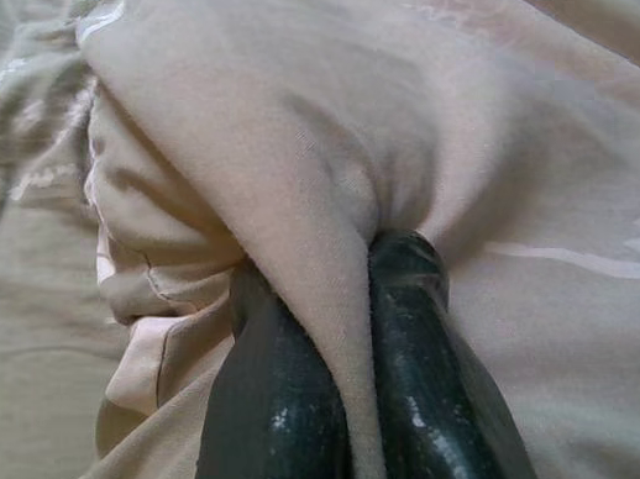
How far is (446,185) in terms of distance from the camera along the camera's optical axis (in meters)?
0.107

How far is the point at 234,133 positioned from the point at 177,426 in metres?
0.057

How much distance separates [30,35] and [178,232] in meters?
0.358

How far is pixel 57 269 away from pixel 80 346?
0.171 feet

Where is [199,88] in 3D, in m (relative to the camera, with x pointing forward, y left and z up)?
(0.096, 0.023, 0.030)

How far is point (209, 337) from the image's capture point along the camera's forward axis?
0.105 m

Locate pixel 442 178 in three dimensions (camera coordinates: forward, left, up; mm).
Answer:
(108, -27, 13)

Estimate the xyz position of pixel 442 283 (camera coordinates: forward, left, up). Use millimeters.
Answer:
(77, -19, -7)

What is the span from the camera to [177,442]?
0.309 ft

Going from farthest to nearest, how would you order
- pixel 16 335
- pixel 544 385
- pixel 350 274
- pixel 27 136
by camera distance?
pixel 27 136, pixel 16 335, pixel 544 385, pixel 350 274

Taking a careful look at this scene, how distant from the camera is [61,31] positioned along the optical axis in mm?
373

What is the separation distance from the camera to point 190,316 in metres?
0.107

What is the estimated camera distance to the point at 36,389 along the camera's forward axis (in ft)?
0.902

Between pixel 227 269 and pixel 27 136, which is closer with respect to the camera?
pixel 227 269

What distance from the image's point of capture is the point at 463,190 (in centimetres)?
10.8

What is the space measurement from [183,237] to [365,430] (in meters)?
0.063

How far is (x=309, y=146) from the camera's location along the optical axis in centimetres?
8.2

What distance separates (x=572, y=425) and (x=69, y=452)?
26.8cm

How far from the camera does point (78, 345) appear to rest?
11.36 inches

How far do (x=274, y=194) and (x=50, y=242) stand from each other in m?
0.287

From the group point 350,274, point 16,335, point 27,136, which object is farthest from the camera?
point 27,136

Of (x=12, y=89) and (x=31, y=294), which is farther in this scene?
(x=12, y=89)

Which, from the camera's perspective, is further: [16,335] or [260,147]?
[16,335]
